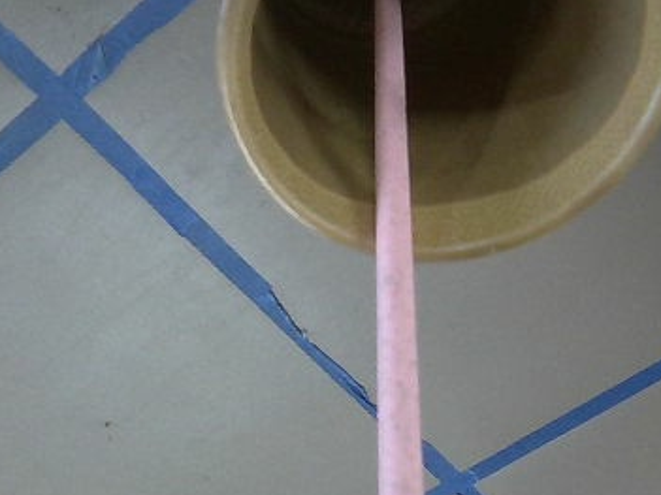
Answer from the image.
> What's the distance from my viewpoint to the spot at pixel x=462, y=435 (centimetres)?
It's roughly 37.9 cm from the lens.
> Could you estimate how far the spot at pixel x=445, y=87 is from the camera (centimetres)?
Somewhere near 23.0 cm.
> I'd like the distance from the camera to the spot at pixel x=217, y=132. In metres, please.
0.298 m, roughly.
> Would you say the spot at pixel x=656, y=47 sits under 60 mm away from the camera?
No
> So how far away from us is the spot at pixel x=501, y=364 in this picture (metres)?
It's roughly 0.359 m from the lens.
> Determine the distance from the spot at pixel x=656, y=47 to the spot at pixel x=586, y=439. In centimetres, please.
Straight line: 26.2 cm.
